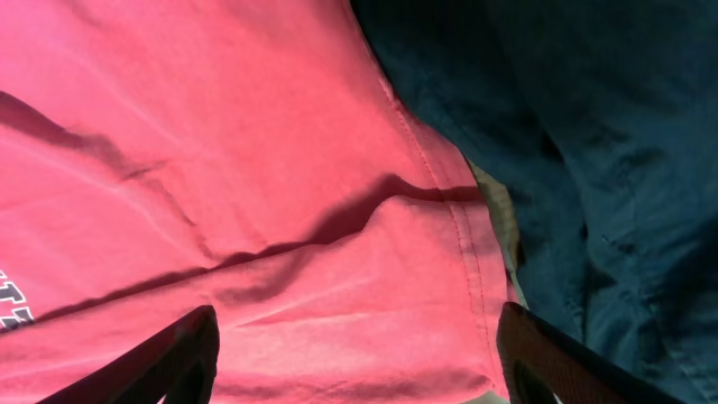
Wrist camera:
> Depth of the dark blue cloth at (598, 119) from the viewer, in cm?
14.7cm from the camera.
